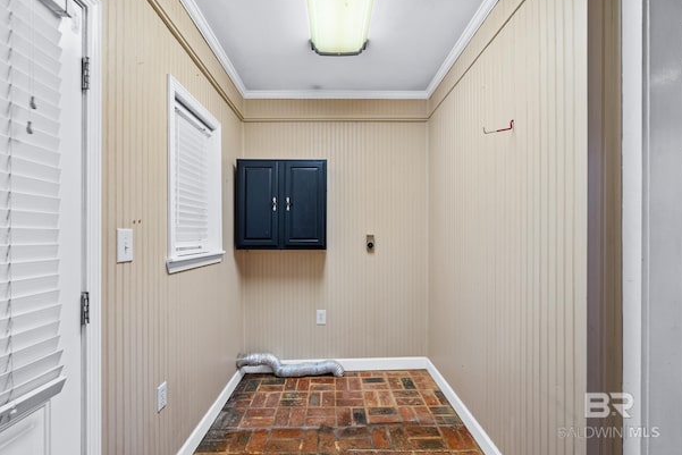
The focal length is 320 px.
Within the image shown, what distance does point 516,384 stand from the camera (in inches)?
62.3

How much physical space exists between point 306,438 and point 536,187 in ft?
6.31

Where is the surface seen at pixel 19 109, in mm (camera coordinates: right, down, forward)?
(-849, -312, 820)

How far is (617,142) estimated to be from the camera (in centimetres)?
110

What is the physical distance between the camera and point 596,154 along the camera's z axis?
113cm

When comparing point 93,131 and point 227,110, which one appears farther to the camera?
point 227,110

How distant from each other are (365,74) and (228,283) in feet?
6.76

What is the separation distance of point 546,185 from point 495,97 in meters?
0.70

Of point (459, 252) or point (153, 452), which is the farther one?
point (459, 252)

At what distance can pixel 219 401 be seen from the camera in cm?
230

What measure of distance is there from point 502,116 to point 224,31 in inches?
71.4

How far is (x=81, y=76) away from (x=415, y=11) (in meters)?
1.75

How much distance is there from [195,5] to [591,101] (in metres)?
2.03

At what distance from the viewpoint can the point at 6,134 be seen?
2.58ft

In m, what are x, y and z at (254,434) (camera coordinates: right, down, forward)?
(-0.56, 1.33, 2.04)

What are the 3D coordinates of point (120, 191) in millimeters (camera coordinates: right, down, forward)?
(-872, -144, 1239)

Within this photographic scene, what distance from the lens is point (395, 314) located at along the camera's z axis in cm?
303

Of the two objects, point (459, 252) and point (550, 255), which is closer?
point (550, 255)

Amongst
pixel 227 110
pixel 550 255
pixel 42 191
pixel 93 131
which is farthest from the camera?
pixel 227 110

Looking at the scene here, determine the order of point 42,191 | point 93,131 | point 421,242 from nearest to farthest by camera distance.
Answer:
point 42,191 → point 93,131 → point 421,242

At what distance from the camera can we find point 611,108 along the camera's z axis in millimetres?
1113

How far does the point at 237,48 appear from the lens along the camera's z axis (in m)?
2.27

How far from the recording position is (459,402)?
227cm
